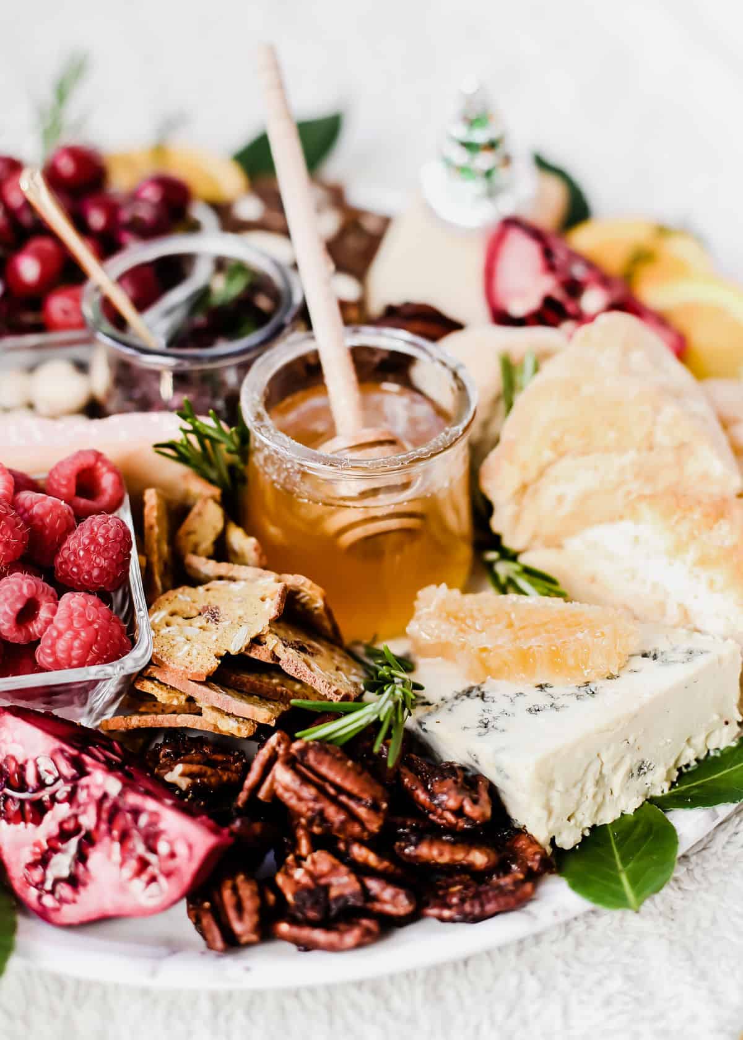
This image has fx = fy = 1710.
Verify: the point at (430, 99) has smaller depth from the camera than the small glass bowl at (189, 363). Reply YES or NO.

NO

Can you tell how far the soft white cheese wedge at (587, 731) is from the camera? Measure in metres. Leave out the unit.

0.48

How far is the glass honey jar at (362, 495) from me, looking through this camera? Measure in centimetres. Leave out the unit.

52

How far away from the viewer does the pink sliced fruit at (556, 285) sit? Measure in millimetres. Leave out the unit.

638

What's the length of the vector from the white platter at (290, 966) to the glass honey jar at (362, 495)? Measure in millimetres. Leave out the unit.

145

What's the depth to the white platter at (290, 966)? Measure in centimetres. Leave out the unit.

46

